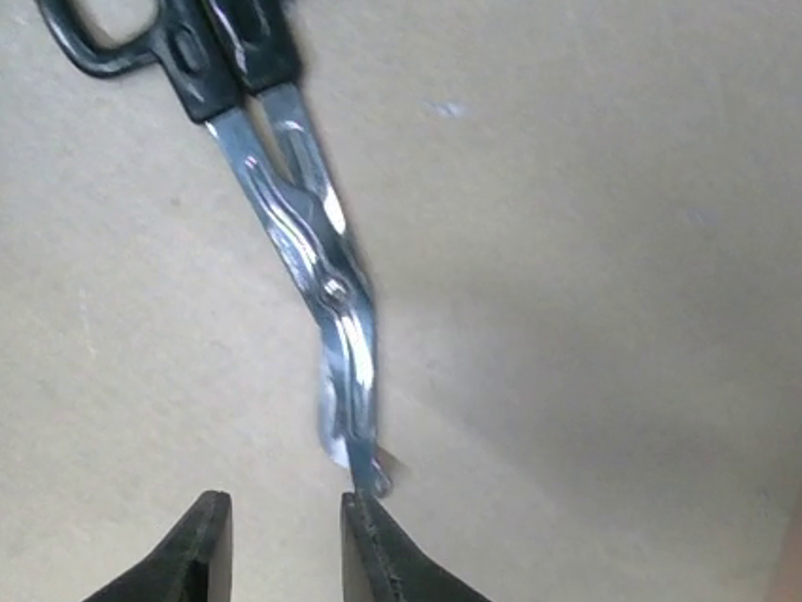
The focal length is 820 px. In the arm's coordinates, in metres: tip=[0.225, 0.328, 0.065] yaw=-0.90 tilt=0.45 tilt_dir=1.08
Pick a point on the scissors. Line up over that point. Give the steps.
Scissors: pixel (221, 44)
Going straight down, the gripper lands at: (331, 378)
Offset right in the picture ~ -0.023 m
Offset up in the picture ~ 0.074 m
Picture right, in the arm's axes = (cos(yaw), sin(yaw)) = (cos(-0.90), sin(-0.90)) = (0.622, -0.783)
Picture up, in the arm's axes = (-sin(yaw), cos(yaw)) = (0.783, 0.622)
Move = offset right * picture right + offset up * picture up = -0.023 * (0.622, -0.783) + 0.074 * (0.783, 0.622) = (0.044, 0.064) m
New position = tip + move = (0.225, 0.328) + (0.044, 0.064) = (0.269, 0.392) m
Length of the move = sqrt(0.044**2 + 0.064**2) = 0.078 m
Lined up to begin with (within 0.02 m)? 0.078 >= 0.02, so no
